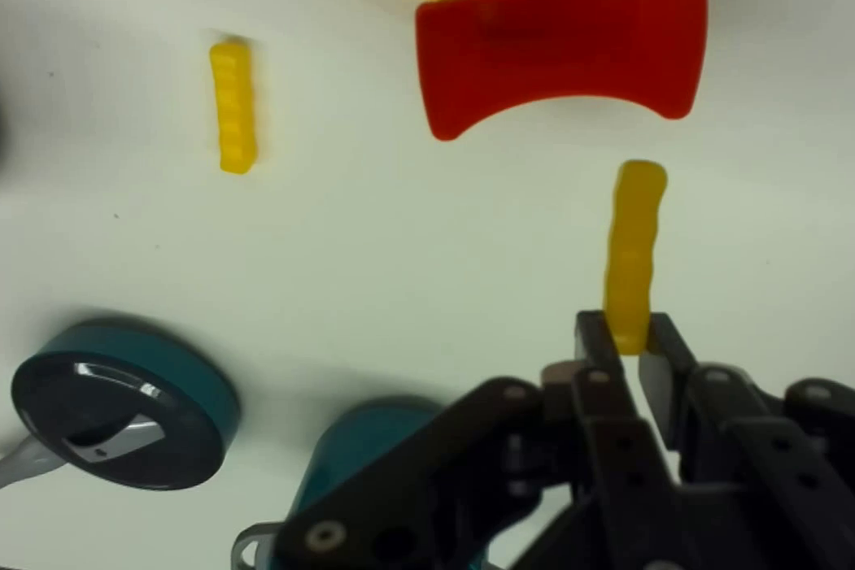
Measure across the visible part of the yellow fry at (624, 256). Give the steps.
Actual size ≈ 1.2 cm
Edge pixels: (608, 254), (652, 260)
Apparent size = sqrt((652 - 608)^2 + (260 - 254)^2) = 44 px
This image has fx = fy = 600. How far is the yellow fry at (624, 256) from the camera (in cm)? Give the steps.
Distance = focal length * actual size / apparent size = 600 * 1.2 / 44 = 16.4 cm
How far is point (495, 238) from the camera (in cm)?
27.7
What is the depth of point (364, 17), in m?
0.22
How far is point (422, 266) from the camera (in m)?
0.29
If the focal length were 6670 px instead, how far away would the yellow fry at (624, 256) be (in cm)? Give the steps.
Distance = focal length * actual size / apparent size = 6670 * 1.2 / 44 = 181.9 cm
